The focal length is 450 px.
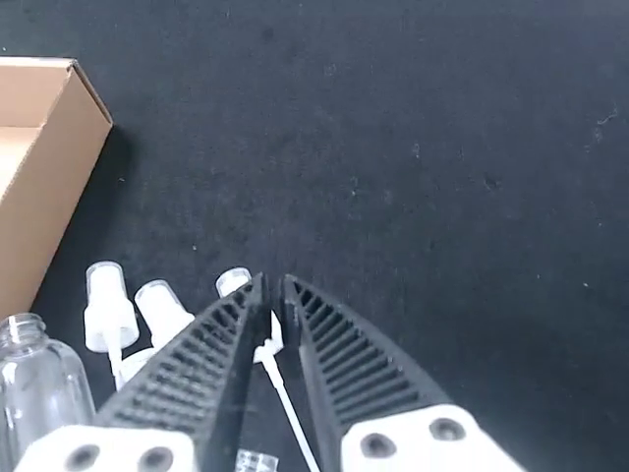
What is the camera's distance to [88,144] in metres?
0.280

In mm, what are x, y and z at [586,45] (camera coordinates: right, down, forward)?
(181, -121, 290)

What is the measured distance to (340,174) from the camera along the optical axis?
10.16 inches

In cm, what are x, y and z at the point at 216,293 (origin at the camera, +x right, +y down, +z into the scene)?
(-4.7, 3.2, 22.8)

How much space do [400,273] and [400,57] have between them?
16.1 centimetres

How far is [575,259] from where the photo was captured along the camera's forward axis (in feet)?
0.713

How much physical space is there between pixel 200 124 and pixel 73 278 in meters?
0.122

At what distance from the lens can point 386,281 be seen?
22.2cm

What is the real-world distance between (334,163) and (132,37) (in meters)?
0.206

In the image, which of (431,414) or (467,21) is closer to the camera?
(431,414)

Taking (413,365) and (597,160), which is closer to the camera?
(413,365)

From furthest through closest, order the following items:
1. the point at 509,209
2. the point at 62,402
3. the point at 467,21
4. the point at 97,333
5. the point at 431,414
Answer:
1. the point at 467,21
2. the point at 509,209
3. the point at 97,333
4. the point at 62,402
5. the point at 431,414

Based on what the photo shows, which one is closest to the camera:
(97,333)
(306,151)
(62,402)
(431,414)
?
(431,414)

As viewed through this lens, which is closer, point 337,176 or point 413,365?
point 413,365

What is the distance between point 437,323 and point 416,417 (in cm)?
13.5

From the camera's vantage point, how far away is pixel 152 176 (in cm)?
27.2

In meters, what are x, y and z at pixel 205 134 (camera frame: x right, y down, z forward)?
(-0.066, -0.062, 0.286)

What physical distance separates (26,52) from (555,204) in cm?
39.5

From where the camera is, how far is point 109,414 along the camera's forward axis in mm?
83

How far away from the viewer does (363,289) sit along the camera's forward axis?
0.221 meters

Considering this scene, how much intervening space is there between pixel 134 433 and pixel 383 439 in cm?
4.4

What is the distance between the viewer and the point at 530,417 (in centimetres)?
18.5

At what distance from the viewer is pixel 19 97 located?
0.281 meters
